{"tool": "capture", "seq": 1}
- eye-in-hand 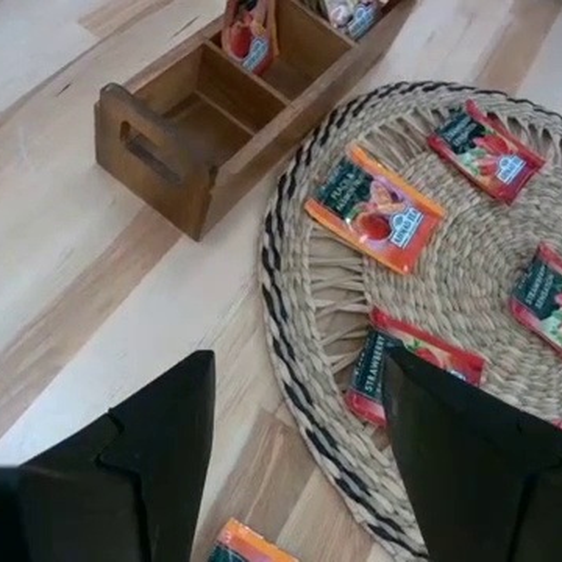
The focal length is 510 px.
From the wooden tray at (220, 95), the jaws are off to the right as seen in the photo.
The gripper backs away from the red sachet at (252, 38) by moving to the right.
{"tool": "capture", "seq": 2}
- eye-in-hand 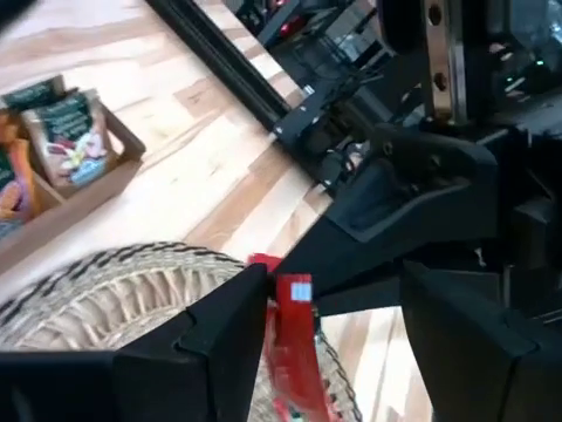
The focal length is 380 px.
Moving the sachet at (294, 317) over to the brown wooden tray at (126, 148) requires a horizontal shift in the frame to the left.
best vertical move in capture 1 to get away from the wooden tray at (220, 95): down
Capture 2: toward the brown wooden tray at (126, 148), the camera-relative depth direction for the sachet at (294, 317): farther
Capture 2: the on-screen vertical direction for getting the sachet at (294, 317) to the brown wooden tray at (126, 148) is up
